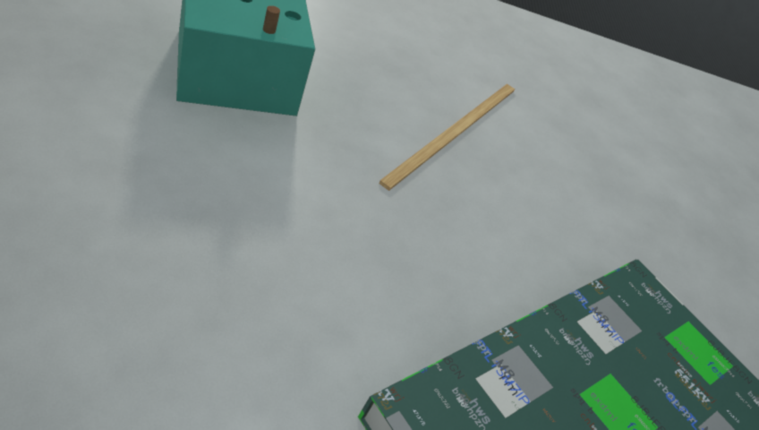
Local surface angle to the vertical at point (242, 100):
0°
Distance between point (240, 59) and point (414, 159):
12.7 cm
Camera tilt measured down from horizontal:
43°
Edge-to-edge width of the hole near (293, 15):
1.1 cm
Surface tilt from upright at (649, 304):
90°
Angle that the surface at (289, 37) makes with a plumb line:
90°
